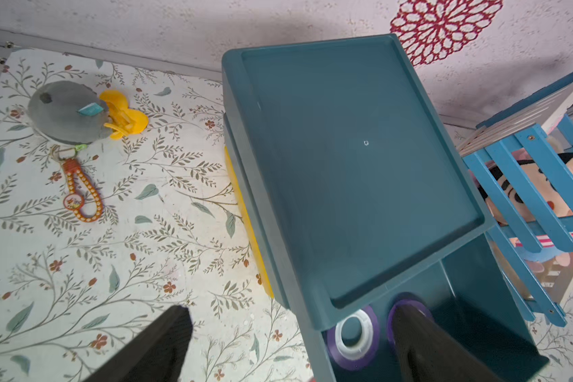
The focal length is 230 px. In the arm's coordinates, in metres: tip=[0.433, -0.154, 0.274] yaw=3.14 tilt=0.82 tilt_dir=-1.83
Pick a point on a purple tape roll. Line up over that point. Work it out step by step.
Purple tape roll: pixel (352, 357)
Where the gripper would land: (250, 282)
Offset right in the picture: about 0.087 m
Offset up in the picture: about -0.056 m
Picture right, in the arm's axes = (cos(yaw), sin(yaw)) = (cos(3.14), sin(3.14)) = (-1.000, 0.002)
Picture up, in the arm's axes = (-sin(yaw), cos(yaw)) = (-0.002, -1.000)
Move = offset right * picture right + offset up * picture up = 0.087 * (-1.000, 0.002) + (-0.056) * (-0.002, -1.000) = (-0.087, 0.056) m
Target = tip + move = (0.433, -0.154) + (-0.087, 0.056) = (0.346, -0.098) m
Length of the move = sqrt((-0.087)^2 + 0.056^2) = 0.103 m
Lined up already (within 0.02 m)? 0.103 >= 0.02, so no
